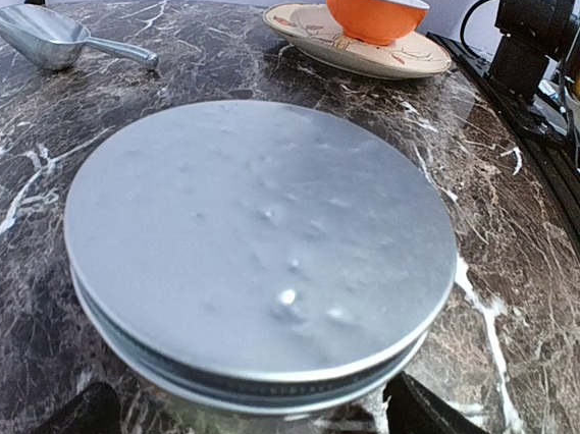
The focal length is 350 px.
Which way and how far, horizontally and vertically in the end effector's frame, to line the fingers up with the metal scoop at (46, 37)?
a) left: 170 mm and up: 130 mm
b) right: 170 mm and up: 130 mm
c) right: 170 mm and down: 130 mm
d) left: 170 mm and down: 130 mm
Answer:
a
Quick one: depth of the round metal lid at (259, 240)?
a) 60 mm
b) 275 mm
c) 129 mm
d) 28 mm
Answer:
a
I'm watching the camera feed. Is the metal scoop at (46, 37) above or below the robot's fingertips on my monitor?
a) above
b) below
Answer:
a
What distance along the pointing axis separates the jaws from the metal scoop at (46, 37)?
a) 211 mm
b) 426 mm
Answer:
a
